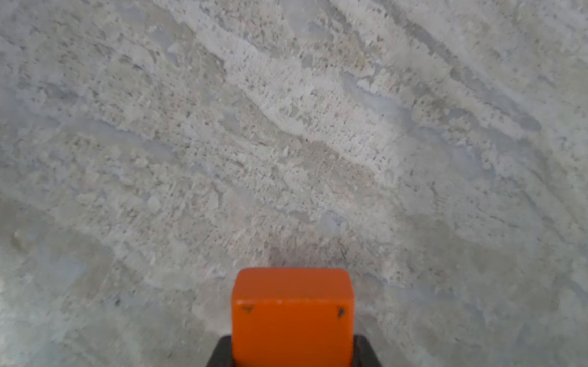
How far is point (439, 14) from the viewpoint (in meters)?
0.12

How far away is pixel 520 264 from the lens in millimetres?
130

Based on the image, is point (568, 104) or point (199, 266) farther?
point (568, 104)

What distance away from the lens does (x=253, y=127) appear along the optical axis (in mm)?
110

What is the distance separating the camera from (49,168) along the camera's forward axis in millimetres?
99

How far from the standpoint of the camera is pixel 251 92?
0.11 m

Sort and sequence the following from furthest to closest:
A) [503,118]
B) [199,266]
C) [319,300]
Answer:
[503,118]
[199,266]
[319,300]

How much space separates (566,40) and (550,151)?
44mm

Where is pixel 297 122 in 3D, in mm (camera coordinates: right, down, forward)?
(1, -19, 112)

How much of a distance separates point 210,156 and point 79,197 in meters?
0.04

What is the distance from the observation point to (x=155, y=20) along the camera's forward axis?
4.08 inches

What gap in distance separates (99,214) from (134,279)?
2.0 cm

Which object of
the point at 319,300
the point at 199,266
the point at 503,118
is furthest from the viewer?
the point at 503,118

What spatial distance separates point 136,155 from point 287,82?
5.2 centimetres

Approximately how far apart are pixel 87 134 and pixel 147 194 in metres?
0.02

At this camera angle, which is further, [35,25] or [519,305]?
[519,305]

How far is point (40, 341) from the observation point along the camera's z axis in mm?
100

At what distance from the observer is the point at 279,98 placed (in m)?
0.11

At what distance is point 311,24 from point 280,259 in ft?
0.24

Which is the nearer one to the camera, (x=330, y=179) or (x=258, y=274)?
(x=258, y=274)

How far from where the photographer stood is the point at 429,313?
0.12 m

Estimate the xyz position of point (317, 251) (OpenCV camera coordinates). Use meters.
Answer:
(0.008, 0.021, 0.114)

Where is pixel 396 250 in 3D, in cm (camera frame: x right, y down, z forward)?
(3.6, 2.2, 12.0)
